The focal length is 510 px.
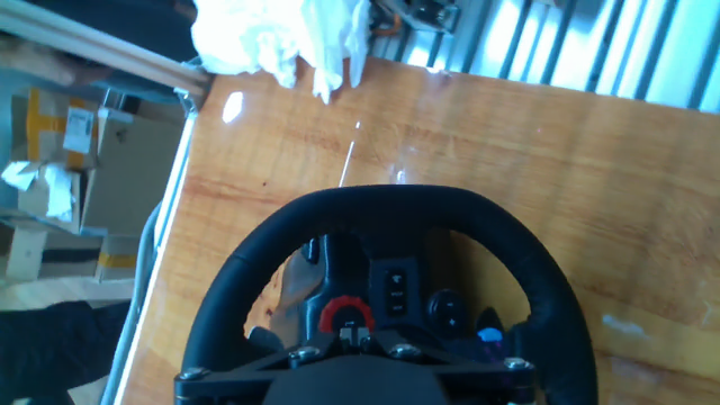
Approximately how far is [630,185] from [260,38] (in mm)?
412

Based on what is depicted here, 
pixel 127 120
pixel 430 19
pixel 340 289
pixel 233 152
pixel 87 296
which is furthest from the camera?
pixel 87 296

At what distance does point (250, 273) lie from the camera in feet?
1.015

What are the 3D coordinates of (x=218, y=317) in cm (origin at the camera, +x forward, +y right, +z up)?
(30.4, -8.6, -7.2)

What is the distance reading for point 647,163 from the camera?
16.56 inches

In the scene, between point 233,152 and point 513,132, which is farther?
point 233,152

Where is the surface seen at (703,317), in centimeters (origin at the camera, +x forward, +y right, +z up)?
(39.2, 26.2, -9.2)

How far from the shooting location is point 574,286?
43.9 centimetres

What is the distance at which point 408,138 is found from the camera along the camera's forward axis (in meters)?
0.530

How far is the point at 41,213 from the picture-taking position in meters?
1.592

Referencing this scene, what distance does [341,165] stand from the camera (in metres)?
0.569

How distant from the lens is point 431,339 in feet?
1.132

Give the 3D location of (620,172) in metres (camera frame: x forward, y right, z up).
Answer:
(0.430, 0.216, 0.021)

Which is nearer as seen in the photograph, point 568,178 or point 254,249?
point 254,249

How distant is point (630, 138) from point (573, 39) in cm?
10.4

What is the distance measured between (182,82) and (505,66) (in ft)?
1.309

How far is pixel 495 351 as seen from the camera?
35.1cm

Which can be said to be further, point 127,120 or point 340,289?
point 127,120

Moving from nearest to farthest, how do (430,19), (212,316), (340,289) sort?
(212,316) < (340,289) < (430,19)

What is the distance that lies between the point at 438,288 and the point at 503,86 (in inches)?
8.62

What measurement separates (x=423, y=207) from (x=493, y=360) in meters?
0.116

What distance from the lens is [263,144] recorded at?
2.059ft

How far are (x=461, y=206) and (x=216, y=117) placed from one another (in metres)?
0.427
